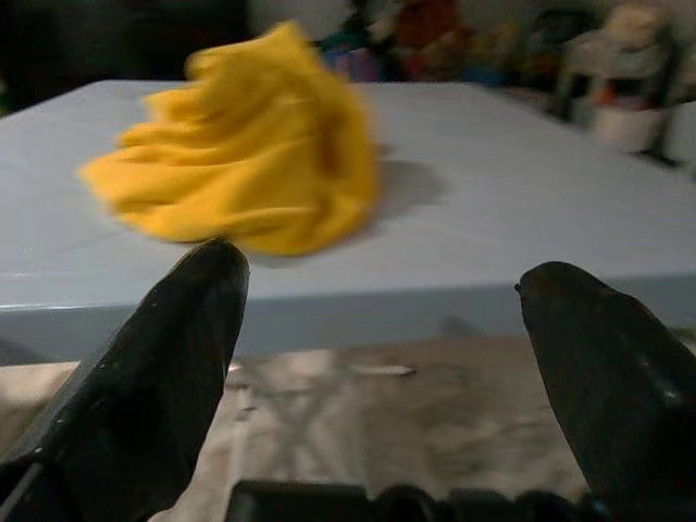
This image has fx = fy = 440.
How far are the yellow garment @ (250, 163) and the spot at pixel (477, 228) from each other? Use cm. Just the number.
14.8
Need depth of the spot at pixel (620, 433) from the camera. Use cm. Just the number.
6.8
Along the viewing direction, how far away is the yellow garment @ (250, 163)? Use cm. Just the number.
25.9
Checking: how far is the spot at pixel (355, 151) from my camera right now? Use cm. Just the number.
29.6
